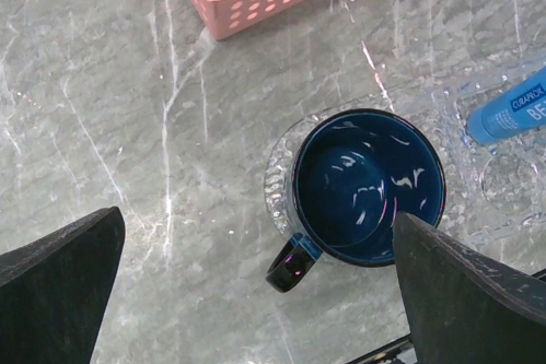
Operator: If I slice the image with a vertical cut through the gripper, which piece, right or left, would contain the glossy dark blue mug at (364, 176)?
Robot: right
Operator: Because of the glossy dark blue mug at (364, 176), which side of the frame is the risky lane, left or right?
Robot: right
